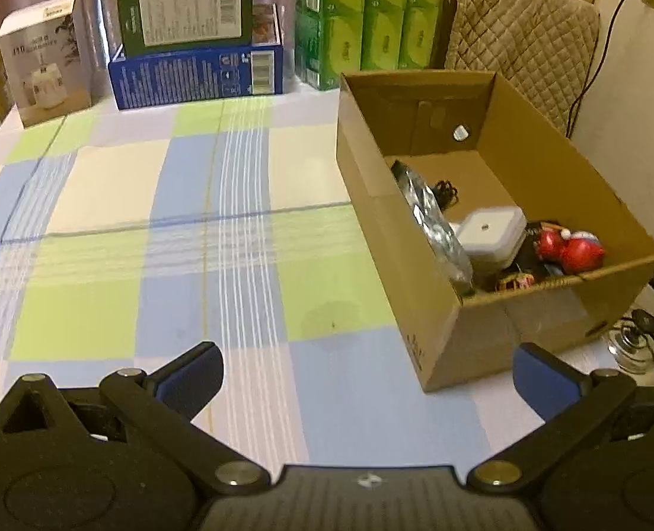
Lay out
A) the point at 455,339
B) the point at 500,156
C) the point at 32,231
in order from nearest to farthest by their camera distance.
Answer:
the point at 455,339, the point at 32,231, the point at 500,156

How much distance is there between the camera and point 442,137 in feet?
1.88

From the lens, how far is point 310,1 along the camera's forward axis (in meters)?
0.59

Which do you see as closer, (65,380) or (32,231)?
(65,380)

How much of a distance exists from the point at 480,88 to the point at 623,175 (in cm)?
57.7

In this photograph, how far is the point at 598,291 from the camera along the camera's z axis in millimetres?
306

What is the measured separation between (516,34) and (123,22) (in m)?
0.75

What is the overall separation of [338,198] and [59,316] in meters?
0.35

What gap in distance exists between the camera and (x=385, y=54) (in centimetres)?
70.5

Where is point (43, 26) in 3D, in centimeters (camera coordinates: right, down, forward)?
(-44.6, -35.2, 50.4)

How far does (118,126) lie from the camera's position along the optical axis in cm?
61.5

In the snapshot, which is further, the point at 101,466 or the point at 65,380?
the point at 65,380

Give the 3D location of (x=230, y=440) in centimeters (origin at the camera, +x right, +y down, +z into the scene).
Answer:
(-8.0, 14.1, 33.5)

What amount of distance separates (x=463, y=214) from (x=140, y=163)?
429 millimetres

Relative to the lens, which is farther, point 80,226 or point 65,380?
point 80,226

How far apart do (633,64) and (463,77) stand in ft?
1.88

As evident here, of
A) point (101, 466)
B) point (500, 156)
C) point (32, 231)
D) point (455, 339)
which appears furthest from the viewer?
point (500, 156)

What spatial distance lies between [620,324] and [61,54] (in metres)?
0.98

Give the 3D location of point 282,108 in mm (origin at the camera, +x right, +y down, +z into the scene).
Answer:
(-72, -240, 655)

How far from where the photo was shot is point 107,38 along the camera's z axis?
136.3 cm

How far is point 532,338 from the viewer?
1.098ft

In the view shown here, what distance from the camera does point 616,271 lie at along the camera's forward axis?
29.0cm

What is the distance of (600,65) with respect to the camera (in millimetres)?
822
